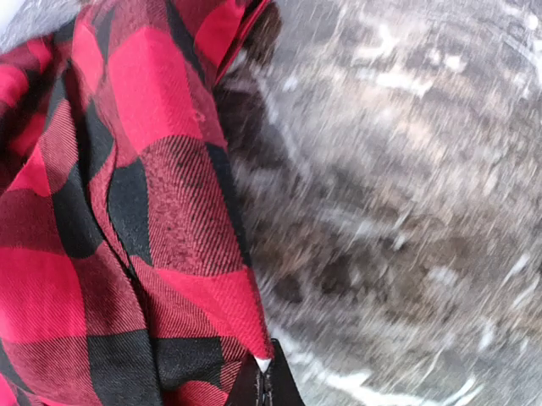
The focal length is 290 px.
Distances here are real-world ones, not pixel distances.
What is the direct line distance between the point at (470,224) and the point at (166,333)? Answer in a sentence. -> The real-world distance between the point at (470,224) and the point at (166,333) is approximately 16.6 cm.
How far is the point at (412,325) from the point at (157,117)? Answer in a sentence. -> Taking depth into account, the point at (412,325) and the point at (157,117) are 14.9 cm apart.
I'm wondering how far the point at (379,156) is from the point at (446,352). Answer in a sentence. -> The point at (379,156) lies at a distance from the point at (446,352) of about 11.1 cm.
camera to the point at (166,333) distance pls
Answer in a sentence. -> From the lens, the point at (166,333) is about 12.8 cm away.
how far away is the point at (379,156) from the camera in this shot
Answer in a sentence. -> Judging by eye, the point at (379,156) is 14.3 cm from the camera.
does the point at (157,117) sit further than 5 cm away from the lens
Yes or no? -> yes
